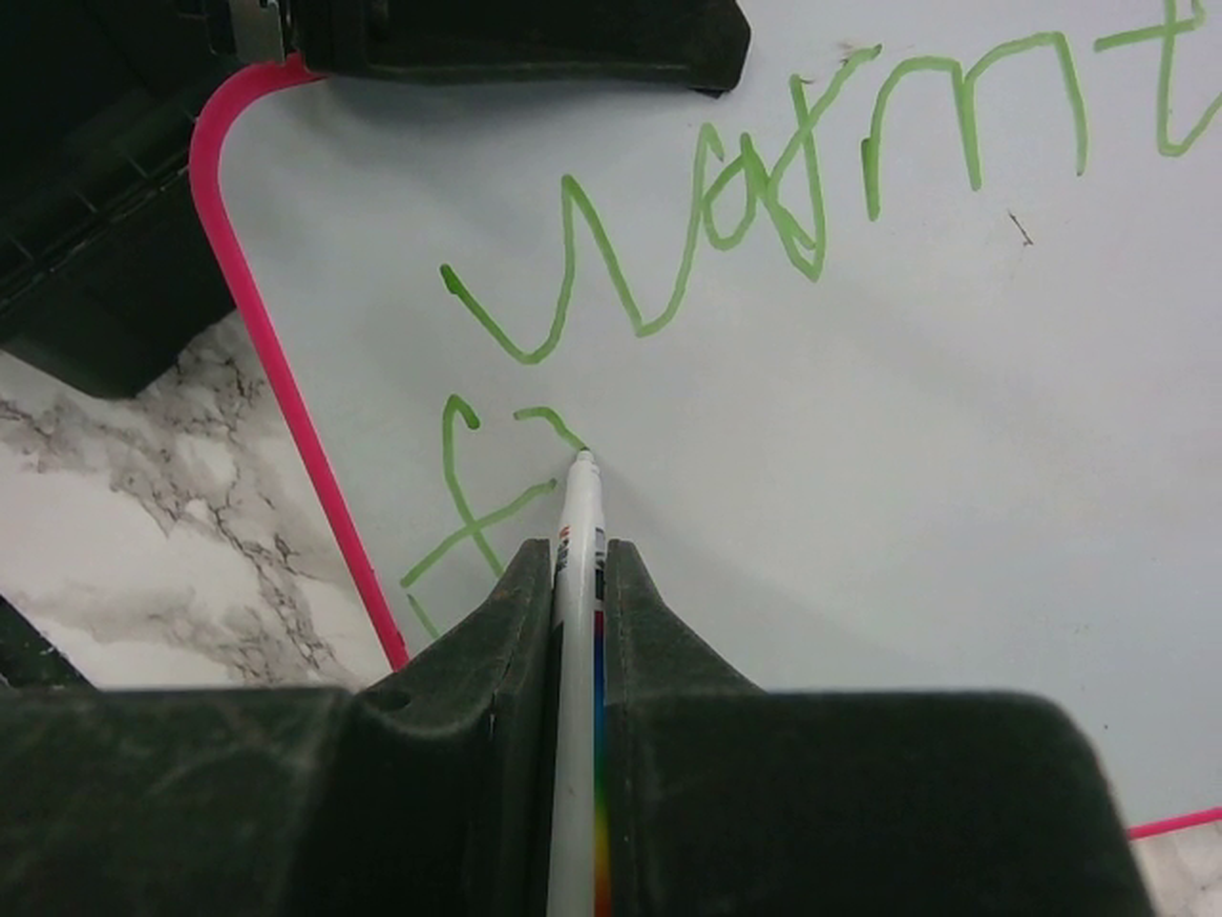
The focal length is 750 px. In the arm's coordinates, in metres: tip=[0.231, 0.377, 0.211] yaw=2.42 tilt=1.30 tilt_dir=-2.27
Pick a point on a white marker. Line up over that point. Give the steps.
White marker: pixel (583, 543)
Going straight down, the gripper lands at: (585, 562)
Offset right in the picture: about 0.001 m
Offset up in the picture: about 0.001 m
Picture right, in the arm's axes = (cos(yaw), sin(yaw)) = (cos(2.42), sin(2.42)) = (-0.751, 0.661)
Picture up, in the arm's axes = (-sin(yaw), cos(yaw)) = (-0.661, -0.751)
Move = offset right * picture right + offset up * picture up = 0.001 * (-0.751, 0.661) + 0.001 * (-0.661, -0.751) = (-0.001, 0.000) m
Goal = tip + move = (0.231, 0.377) + (-0.001, 0.000) = (0.230, 0.377) m
Distance to move = sqrt((-0.001)^2 + 0.000^2) = 0.001 m
Already lined up (within 0.02 m)? 0.001 < 0.02, so yes
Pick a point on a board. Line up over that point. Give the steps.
Board: pixel (867, 316)
Going straight down, the gripper lands at: (585, 562)
Offset right in the picture: about 0.066 m
Offset up in the picture: about 0.062 m
Picture right, in the arm's axes = (cos(yaw), sin(yaw)) = (cos(2.42), sin(2.42)) = (-0.751, 0.661)
Picture up, in the arm's axes = (-sin(yaw), cos(yaw)) = (-0.661, -0.751)
Move = offset right * picture right + offset up * picture up = 0.066 * (-0.751, 0.661) + 0.062 * (-0.661, -0.751) = (-0.091, -0.003) m
Goal = tip + move = (0.231, 0.377) + (-0.091, -0.003) = (0.140, 0.374) m
Distance to move = sqrt((-0.091)^2 + (-0.003)^2) = 0.091 m
Already lined up (within 0.02 m)? 0.091 >= 0.02, so no
